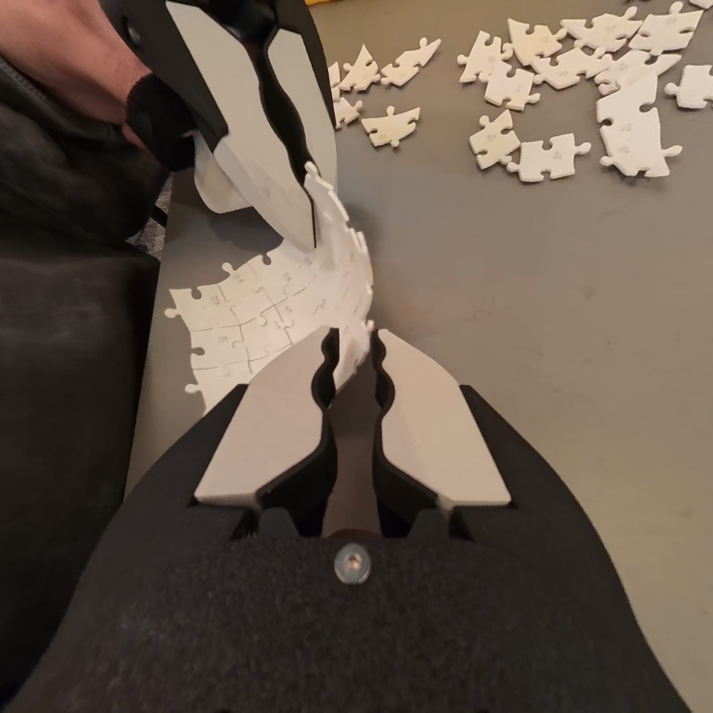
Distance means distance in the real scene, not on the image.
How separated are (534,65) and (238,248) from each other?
22.6cm

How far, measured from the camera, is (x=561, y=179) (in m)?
0.169

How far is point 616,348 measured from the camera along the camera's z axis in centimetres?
14.1

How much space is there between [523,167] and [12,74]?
10.27 inches

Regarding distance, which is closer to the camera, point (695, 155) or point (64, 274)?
point (695, 155)

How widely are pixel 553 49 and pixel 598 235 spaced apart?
0.442 feet

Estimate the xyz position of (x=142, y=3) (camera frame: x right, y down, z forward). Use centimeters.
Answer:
(-7.0, -11.5, 9.7)

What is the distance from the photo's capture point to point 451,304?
16.7 centimetres

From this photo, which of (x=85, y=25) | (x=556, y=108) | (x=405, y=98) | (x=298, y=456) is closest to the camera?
(x=298, y=456)

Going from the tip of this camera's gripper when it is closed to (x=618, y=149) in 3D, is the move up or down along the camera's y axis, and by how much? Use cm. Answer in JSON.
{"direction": "up", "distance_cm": 10.1}

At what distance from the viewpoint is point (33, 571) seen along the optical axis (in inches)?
5.88

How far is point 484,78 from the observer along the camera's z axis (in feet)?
0.635

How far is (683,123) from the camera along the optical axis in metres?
0.159

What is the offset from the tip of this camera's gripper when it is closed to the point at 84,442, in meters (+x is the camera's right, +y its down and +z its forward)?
(-0.159, 0.061, 0.033)

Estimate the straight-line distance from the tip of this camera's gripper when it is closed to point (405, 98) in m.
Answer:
0.191

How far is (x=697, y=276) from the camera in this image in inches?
5.52

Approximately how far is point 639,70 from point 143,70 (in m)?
0.259

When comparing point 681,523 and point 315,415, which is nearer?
point 315,415

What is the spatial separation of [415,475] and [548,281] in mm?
141

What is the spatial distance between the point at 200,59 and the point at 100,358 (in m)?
0.175

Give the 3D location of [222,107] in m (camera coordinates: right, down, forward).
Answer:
(-0.051, -0.095, 0.114)

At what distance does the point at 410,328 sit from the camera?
17.0 centimetres

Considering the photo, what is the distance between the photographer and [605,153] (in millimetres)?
166

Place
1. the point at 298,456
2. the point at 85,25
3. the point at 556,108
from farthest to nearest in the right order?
the point at 556,108 → the point at 85,25 → the point at 298,456

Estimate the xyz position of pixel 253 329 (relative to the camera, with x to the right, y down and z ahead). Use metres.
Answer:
(-0.060, -0.016, 0.173)

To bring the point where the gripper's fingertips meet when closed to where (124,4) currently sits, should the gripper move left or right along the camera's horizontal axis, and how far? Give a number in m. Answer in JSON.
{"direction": "left", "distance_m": 0.073}

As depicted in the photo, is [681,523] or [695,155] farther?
[695,155]
